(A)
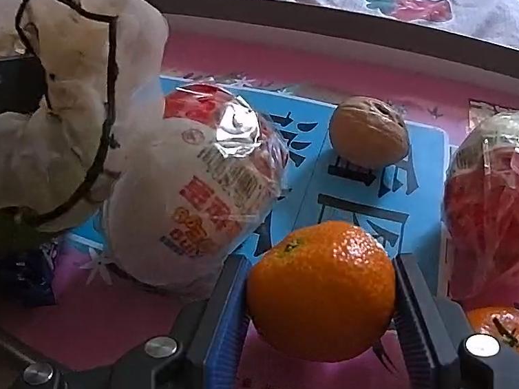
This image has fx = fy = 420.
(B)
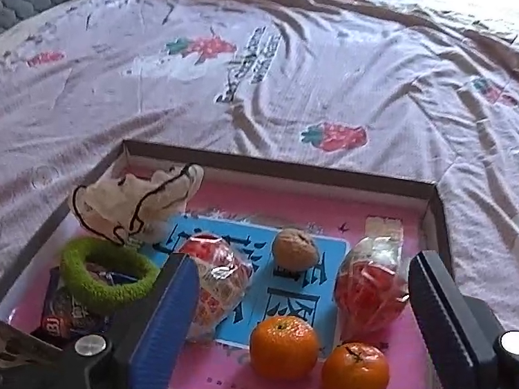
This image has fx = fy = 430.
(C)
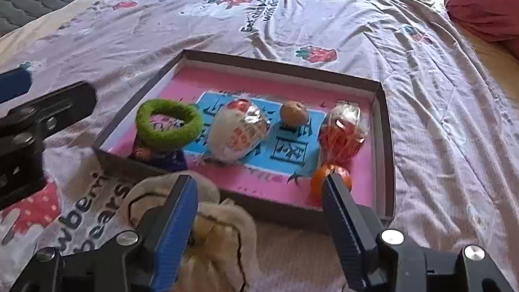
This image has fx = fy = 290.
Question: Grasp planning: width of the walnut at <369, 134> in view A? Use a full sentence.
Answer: To fit around the walnut at <369, 134> in view A, the fingers should spread 35 mm.

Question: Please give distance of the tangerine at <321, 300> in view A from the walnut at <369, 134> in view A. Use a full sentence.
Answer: The estimated distance from the walnut at <369, 134> in view A to the tangerine at <321, 300> in view A is 90 mm.

